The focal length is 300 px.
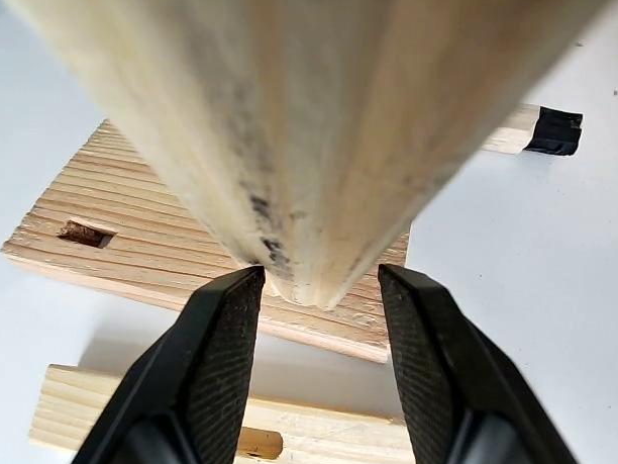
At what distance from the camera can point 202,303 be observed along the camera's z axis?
2.78 inches

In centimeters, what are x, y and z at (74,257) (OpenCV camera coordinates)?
(-12.0, 1.3, 15.8)

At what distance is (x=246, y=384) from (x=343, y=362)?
0.087 m

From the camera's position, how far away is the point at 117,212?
16.8cm

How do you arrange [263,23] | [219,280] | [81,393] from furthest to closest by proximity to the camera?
[81,393] > [219,280] > [263,23]

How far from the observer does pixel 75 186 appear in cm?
17.8

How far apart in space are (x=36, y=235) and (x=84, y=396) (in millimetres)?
89

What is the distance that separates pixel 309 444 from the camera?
0.140 meters

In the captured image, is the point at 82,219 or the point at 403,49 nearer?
the point at 403,49

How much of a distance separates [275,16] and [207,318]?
56 mm

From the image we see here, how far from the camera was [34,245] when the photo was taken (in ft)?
0.536

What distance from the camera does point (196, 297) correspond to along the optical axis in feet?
0.239

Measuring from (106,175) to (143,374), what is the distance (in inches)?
6.36

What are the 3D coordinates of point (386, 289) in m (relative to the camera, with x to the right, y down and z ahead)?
(0.021, 0.016, 0.081)

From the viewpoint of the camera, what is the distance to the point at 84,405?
0.151m

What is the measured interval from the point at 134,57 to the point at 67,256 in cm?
14.5

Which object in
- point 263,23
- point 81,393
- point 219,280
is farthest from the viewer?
point 81,393

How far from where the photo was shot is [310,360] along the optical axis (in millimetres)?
157

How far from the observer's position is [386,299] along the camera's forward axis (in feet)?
0.268

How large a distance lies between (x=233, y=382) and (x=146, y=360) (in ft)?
0.070

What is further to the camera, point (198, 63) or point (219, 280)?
point (219, 280)

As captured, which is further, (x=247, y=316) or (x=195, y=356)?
(x=247, y=316)

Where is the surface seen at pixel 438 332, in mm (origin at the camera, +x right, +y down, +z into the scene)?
(27, 21, 62)
